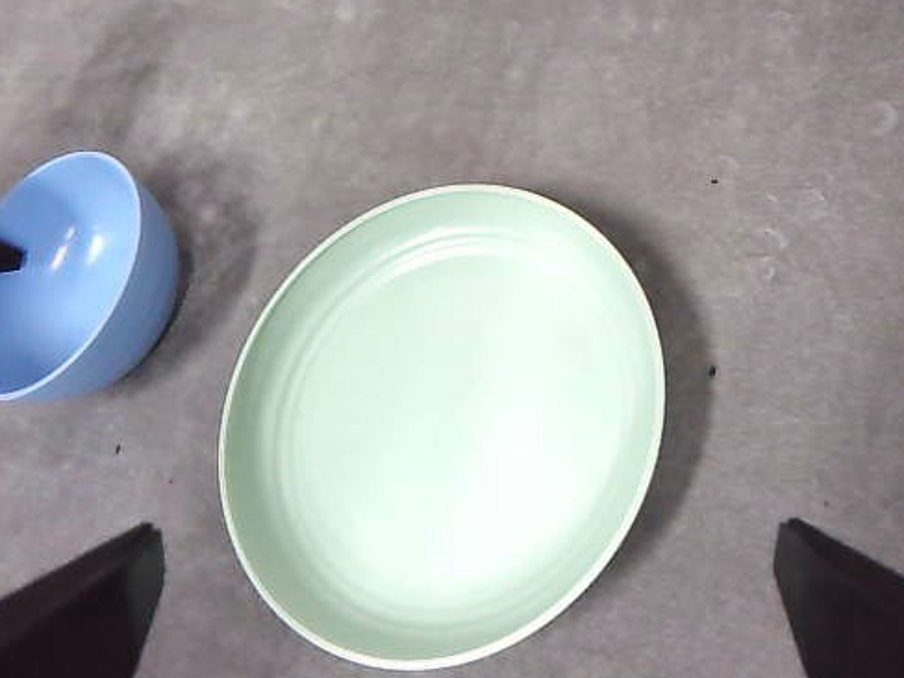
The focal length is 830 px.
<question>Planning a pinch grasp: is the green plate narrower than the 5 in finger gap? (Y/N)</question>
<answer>N</answer>
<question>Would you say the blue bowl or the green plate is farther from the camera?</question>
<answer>The blue bowl</answer>
